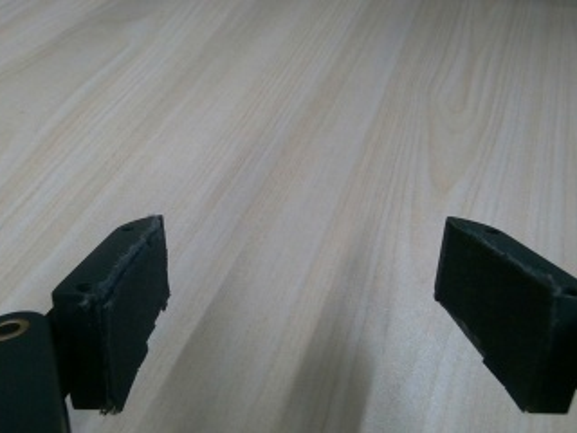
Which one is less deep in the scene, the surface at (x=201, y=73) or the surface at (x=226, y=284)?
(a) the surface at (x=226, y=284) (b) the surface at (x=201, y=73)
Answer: a
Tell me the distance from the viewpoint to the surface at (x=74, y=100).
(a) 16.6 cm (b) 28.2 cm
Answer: a
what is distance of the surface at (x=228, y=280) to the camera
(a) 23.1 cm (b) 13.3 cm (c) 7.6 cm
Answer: b
